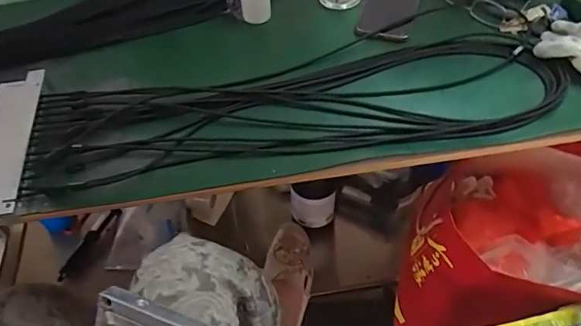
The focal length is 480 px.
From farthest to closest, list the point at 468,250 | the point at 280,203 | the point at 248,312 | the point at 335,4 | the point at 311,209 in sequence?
the point at 280,203 > the point at 311,209 > the point at 335,4 > the point at 468,250 > the point at 248,312

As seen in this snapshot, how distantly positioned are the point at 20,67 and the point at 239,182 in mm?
333

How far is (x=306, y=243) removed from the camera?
0.911m

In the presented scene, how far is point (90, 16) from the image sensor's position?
662 mm

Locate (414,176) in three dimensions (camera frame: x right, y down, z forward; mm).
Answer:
(250, 28, 971)

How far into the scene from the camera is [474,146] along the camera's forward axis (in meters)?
0.542

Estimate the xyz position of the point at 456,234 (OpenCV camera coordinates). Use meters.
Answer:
(0.223, 0.096, 0.647)

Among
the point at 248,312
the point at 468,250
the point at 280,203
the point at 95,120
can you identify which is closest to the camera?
the point at 248,312

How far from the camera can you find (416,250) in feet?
2.455

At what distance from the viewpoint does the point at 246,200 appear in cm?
100.1

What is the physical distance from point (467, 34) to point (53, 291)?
676mm

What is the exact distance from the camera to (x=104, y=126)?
1.850 ft

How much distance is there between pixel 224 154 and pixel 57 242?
64.5 cm

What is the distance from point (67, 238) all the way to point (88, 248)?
0.104m

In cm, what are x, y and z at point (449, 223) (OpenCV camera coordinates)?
(21.4, 8.2, 64.8)

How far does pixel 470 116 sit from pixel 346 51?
182 millimetres

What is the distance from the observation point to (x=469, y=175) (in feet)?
2.771

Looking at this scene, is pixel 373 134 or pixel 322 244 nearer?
pixel 373 134

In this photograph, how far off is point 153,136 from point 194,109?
0.202 feet

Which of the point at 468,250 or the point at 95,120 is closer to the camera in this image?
the point at 95,120

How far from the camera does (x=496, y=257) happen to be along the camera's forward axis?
729 millimetres

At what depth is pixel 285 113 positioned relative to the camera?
1.927ft

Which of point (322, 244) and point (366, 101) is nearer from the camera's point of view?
point (366, 101)
